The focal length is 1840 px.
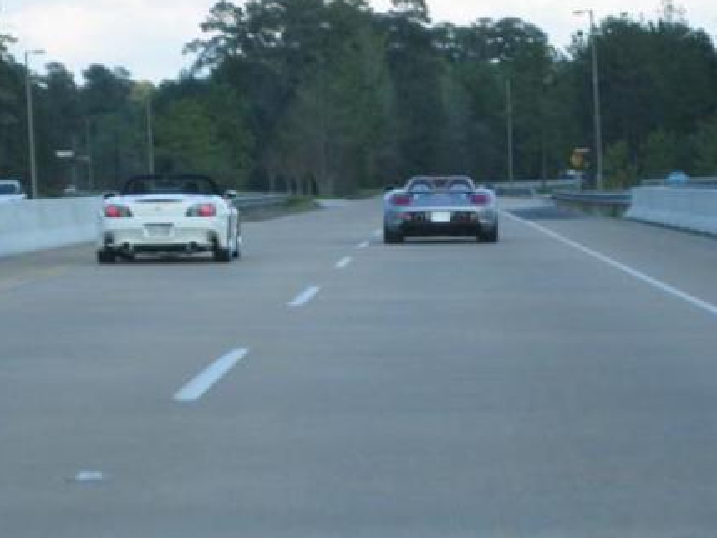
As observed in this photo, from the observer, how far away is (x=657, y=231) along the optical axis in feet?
130

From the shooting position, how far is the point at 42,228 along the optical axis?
35.2m

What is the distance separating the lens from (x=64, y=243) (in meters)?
36.5

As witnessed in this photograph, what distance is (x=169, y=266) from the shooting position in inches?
1032

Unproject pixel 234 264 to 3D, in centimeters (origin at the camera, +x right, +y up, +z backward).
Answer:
(-177, 6, -2623)

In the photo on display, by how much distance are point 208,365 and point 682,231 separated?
27.8 meters

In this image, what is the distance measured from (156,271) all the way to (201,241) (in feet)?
3.95

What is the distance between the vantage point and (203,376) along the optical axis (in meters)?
12.2

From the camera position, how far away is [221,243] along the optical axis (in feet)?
85.9

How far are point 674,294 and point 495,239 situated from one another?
544 inches

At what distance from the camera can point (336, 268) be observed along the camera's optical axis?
2496cm

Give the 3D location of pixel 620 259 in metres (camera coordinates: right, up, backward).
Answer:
(3.83, 0.13, -26.85)

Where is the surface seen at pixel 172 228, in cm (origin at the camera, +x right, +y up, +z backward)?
(-262, 58, -2591)

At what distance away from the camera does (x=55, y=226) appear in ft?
120

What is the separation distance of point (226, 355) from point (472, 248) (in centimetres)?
1787

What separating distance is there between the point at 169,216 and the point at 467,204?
7.96 meters

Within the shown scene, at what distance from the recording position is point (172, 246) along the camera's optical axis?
26.1 meters

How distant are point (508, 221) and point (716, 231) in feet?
46.8
